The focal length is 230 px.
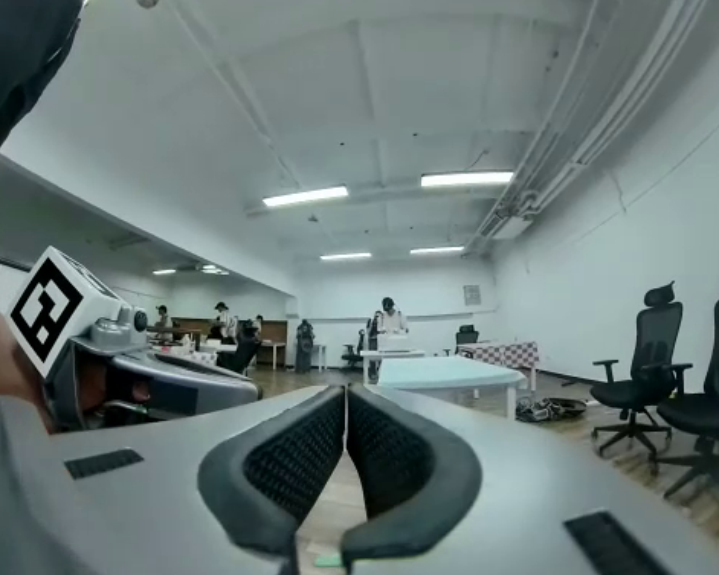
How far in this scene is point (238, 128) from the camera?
98.76 inches

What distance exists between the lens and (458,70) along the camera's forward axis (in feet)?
6.212

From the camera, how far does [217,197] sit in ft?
11.760

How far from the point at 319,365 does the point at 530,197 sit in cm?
591.7

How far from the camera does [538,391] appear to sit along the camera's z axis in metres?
2.803

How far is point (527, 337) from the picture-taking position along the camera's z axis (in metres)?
4.305

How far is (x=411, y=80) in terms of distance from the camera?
2.054 meters

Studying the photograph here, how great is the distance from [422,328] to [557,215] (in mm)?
3944

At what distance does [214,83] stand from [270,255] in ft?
12.442

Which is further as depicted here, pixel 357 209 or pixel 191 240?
pixel 357 209

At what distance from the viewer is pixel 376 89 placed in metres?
2.174

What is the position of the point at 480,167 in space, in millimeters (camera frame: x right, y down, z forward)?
(2070, -2014, 3388)

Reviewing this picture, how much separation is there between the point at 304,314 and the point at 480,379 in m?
5.379

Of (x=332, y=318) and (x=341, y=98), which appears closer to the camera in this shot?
(x=341, y=98)

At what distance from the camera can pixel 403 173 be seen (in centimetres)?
362.8

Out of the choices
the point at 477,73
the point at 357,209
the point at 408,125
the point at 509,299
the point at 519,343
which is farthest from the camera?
the point at 509,299

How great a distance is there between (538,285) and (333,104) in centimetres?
467.0

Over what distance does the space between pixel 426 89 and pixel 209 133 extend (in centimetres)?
296.3

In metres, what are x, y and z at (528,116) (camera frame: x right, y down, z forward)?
(2.377, -2.302, 2.304)

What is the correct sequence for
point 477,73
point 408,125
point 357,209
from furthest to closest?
point 357,209
point 408,125
point 477,73

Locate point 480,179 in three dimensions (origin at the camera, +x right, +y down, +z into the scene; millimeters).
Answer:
(1541, -1348, 2566)

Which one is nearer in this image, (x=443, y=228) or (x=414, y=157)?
(x=414, y=157)

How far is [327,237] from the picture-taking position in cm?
555.5
